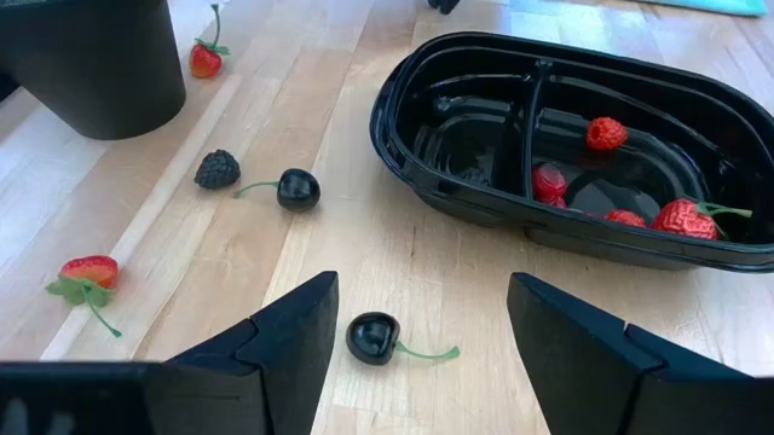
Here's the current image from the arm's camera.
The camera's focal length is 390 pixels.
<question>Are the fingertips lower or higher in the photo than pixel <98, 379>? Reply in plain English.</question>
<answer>In the photo, the fingertips appear higher than pixel <98, 379>.</answer>
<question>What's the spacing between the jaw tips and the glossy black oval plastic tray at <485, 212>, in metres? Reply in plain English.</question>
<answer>The gap between the jaw tips and the glossy black oval plastic tray at <485, 212> is about 0.10 m.</answer>
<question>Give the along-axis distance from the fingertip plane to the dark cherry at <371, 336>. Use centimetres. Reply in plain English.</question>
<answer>The fingertips would draw level with the dark cherry at <371, 336> after a forward move of 5 cm.</answer>
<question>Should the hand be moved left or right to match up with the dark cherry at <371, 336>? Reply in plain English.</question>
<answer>From the hand's current position, the dark cherry at <371, 336> is to the left.</answer>
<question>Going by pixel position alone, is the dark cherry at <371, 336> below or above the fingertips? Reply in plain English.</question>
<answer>The dark cherry at <371, 336> appears below the fingertips in the 2D image.</answer>
